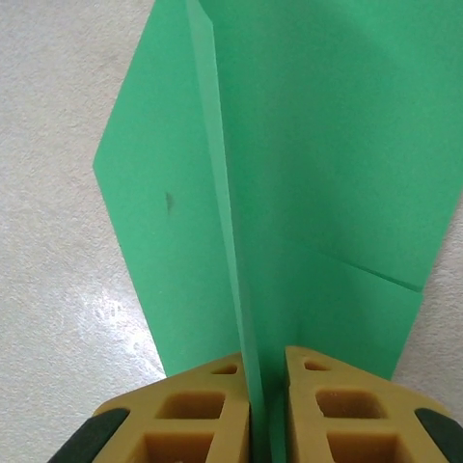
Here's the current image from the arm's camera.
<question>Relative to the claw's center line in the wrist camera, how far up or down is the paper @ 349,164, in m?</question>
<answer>0.044m up</answer>
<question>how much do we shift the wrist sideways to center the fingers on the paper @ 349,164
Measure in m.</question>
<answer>0.019m to the right</answer>
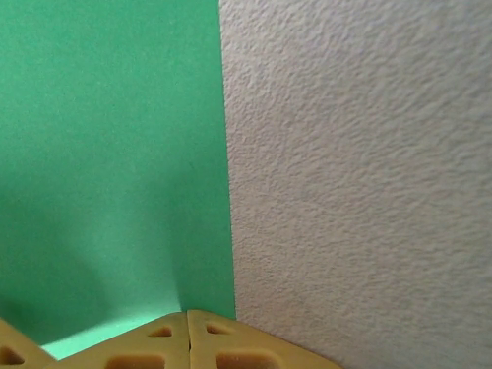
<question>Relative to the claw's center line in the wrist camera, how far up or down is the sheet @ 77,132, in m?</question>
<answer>0.049m up</answer>
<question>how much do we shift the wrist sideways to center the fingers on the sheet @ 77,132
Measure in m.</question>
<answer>0.023m to the left</answer>
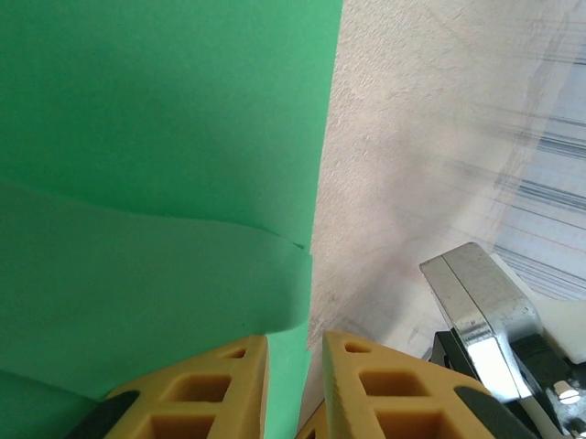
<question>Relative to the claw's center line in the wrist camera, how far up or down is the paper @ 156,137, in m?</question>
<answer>0.059m up</answer>
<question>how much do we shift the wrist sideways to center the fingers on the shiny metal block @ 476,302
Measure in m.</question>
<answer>0.060m to the right</answer>
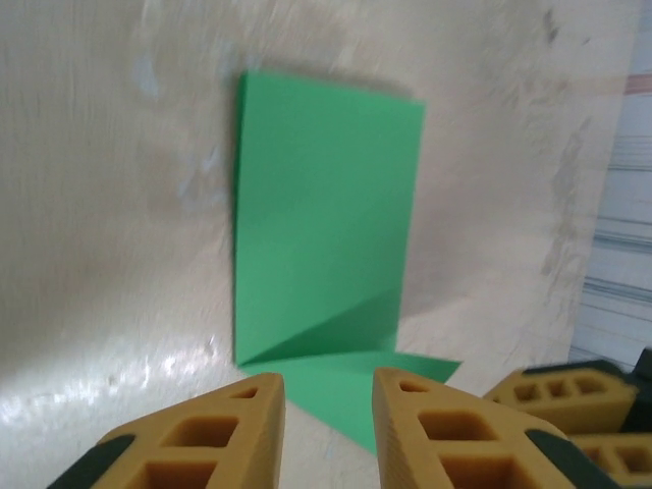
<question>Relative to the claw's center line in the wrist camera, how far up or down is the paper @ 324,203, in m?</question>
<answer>0.016m up</answer>
